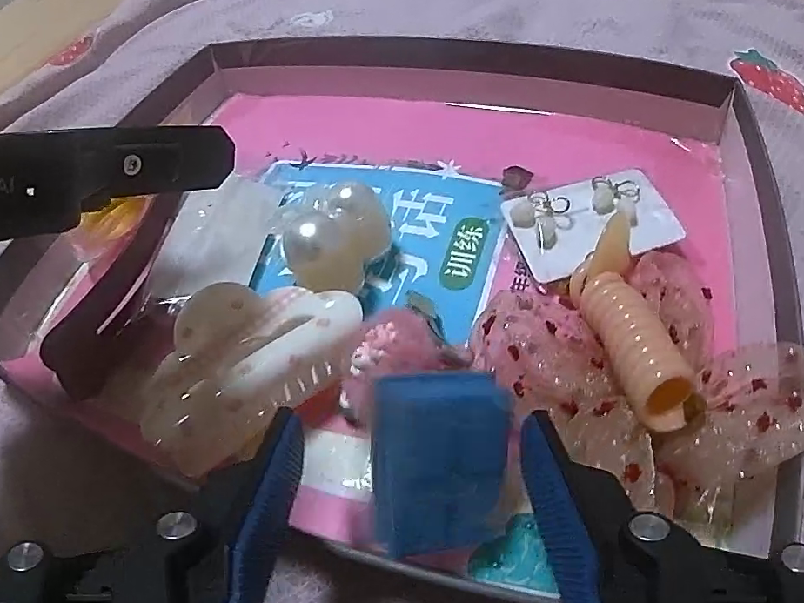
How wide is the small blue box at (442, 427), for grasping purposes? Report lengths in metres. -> 0.030 metres
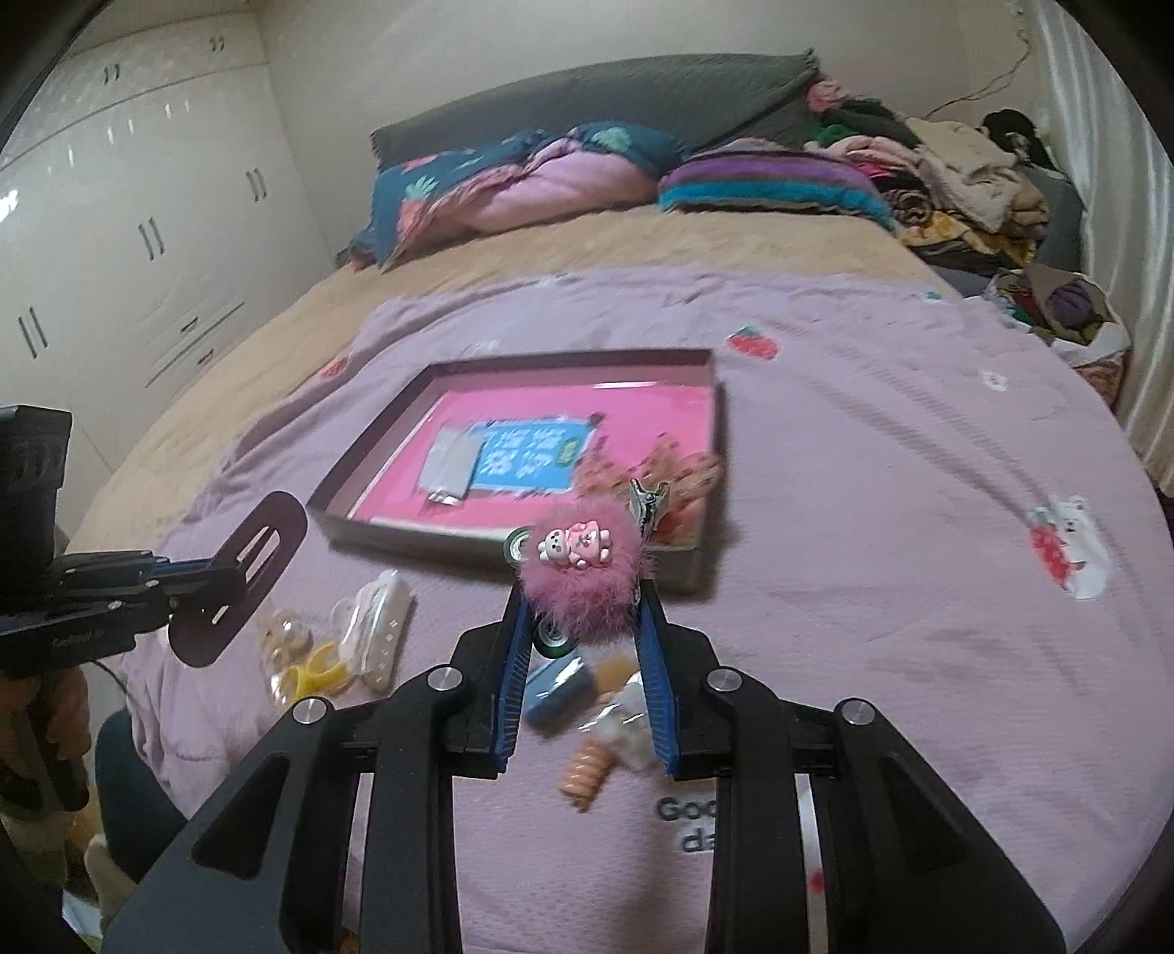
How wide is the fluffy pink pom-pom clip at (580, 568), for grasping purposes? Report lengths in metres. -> 0.030 metres
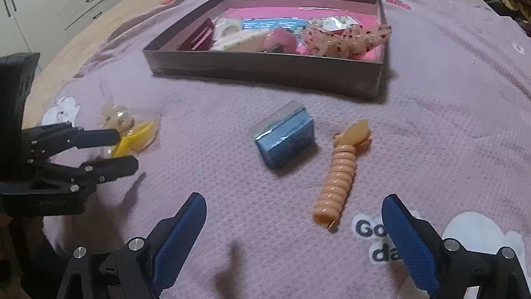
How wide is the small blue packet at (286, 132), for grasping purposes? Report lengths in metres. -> 0.043 metres
